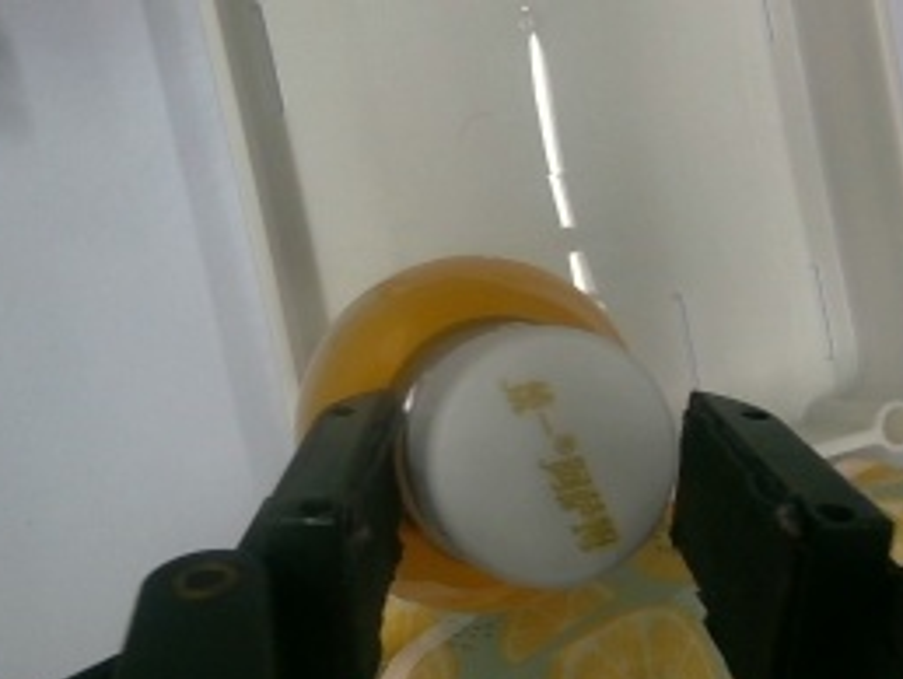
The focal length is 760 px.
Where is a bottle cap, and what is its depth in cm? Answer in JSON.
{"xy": [540, 428], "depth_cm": 9.4}
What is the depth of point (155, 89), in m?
0.233
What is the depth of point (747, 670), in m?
0.084
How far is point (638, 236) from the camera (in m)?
0.258
